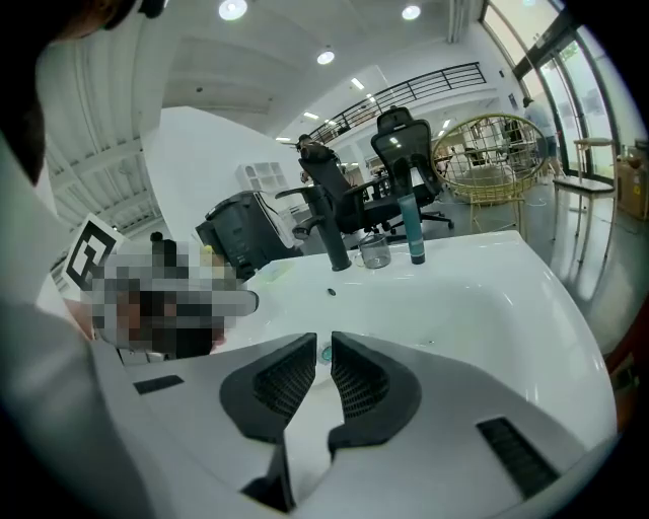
Query: What's the distance between pixel (338, 139) and pixel (195, 170)? (Unit: m) Digits only.
Result: 4.67
Query: What is the direct line distance between the drain seen at (322, 354) and pixel (241, 133)? (Unit: m) Digits only.
Result: 4.02
Query: between the drain seen at (322, 354) and pixel (303, 282) which is further from camera
Result: pixel (303, 282)
Query: If I'm looking through this camera, how far away is pixel (370, 163)? (Unit: m) Digits only.
Result: 4.57
Query: Distance of pixel (195, 170) from the lens? (Unit: m) Digits only.
Result: 1.77
